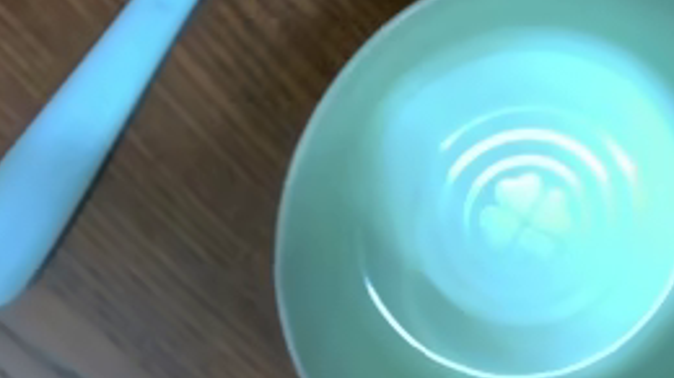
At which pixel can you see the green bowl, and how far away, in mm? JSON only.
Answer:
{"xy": [574, 239], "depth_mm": 209}

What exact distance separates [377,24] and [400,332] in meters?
0.077

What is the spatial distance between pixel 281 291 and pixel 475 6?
2.73 inches

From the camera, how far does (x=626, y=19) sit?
180 millimetres

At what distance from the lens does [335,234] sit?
19.7cm

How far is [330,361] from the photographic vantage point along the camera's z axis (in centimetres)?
17.7

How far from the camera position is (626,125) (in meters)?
0.203

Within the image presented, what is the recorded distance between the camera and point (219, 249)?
212 mm

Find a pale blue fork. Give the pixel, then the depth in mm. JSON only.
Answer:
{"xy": [138, 53], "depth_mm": 200}

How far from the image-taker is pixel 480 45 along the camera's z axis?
0.642 ft

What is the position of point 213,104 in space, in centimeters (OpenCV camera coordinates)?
(-2.9, -2.0, 20.7)

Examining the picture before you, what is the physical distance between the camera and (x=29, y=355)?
215 millimetres

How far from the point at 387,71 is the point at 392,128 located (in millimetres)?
20

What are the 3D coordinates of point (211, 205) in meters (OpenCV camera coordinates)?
(-0.031, 0.004, 0.210)

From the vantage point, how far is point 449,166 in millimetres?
206

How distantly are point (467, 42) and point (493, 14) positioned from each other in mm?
13
